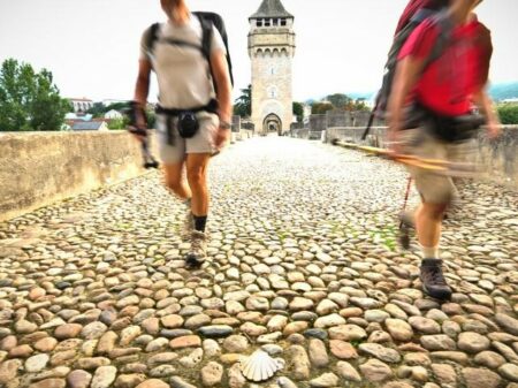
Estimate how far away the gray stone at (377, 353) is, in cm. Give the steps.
Edge pixels: (358, 345), (400, 359)
True size ≈ 21.9 cm
Size in the image = √((400 − 358)² + (359 − 345)²) = 44 px
Focal length ≈ 350 px
Distance = focal length × true size / size in the image = 350 × 21.9 / 44 = 174.2 cm
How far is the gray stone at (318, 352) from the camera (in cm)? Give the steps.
Edge pixels: (314, 338), (321, 366)
True size ≈ 14.5 cm
Size in the image = √((321 − 314)² + (366 − 338)²) = 29 px
Distance = focal length × true size / size in the image = 350 × 14.5 / 29 = 175.0 cm
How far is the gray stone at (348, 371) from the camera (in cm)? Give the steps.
Edge pixels: (336, 362), (360, 381)
True size ≈ 13.8 cm
Size in the image = √((360 − 336)² + (381 − 362)²) = 31 px
Distance = focal length × true size / size in the image = 350 × 13.8 / 31 = 155.8 cm
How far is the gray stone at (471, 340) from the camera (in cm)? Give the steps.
Edge pixels: (457, 339), (490, 345)
True size ≈ 16.6 cm
Size in the image = √((490 − 457)² + (345 − 339)²) = 34 px
Distance = focal length × true size / size in the image = 350 × 16.6 / 34 = 170.9 cm
